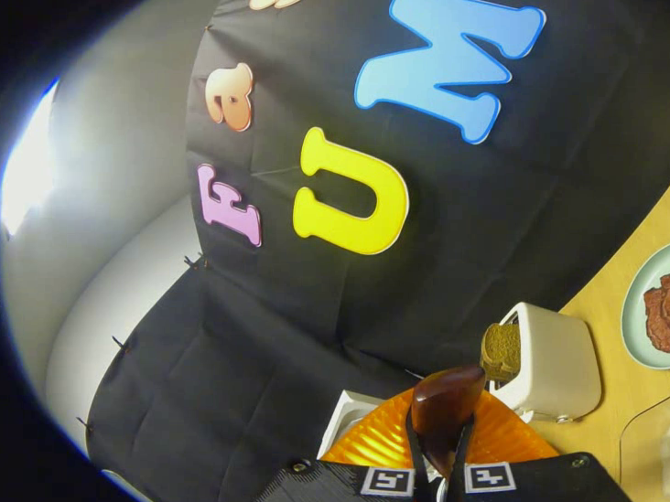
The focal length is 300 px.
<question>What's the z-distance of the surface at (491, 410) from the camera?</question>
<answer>About 9.0 centimetres</answer>
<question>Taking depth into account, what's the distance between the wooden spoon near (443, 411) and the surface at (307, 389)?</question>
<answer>About 106.0 centimetres</answer>
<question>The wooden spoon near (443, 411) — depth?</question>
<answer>About 8.5 centimetres</answer>
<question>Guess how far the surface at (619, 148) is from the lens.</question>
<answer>About 33.0 centimetres</answer>
